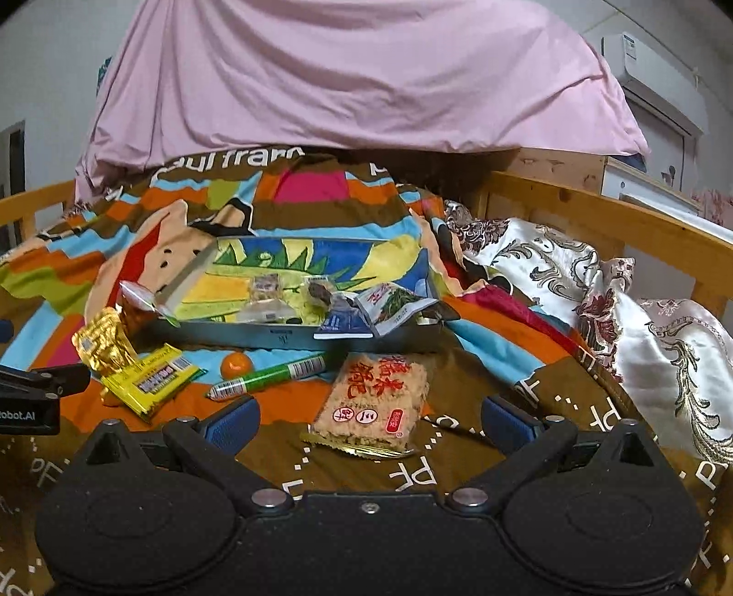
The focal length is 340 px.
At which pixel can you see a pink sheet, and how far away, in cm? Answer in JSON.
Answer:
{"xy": [344, 78], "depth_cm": 65.2}

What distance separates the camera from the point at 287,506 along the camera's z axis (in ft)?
0.18

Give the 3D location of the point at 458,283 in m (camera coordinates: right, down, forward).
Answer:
(0.122, -0.045, 0.464)

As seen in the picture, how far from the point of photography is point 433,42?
1.948ft

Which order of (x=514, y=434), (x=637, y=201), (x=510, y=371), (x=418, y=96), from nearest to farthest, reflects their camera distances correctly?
(x=514, y=434) → (x=510, y=371) → (x=637, y=201) → (x=418, y=96)

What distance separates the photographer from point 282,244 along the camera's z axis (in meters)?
0.56

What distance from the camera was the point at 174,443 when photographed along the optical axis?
2.84 inches

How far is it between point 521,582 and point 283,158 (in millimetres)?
770

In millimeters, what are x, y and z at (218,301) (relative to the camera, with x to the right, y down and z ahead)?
(-209, -20, 441)

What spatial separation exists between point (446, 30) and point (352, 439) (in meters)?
0.85

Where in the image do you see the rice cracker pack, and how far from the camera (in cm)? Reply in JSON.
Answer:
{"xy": [374, 404], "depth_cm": 25.5}

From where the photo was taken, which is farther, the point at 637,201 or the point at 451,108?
the point at 451,108

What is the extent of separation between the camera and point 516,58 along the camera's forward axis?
0.58 meters

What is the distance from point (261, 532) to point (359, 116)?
2.651 ft

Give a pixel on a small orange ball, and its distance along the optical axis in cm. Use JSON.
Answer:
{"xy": [236, 363], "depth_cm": 31.4}

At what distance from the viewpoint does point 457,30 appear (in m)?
0.57

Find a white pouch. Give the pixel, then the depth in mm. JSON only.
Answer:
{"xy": [394, 308], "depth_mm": 328}

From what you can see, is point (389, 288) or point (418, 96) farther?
point (418, 96)

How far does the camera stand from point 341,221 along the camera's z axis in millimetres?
618

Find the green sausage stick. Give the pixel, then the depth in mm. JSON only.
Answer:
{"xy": [270, 375], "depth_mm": 304}

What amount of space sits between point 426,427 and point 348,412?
59 mm

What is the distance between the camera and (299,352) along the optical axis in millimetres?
356

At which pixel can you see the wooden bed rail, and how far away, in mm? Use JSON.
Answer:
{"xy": [619, 216], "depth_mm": 366}
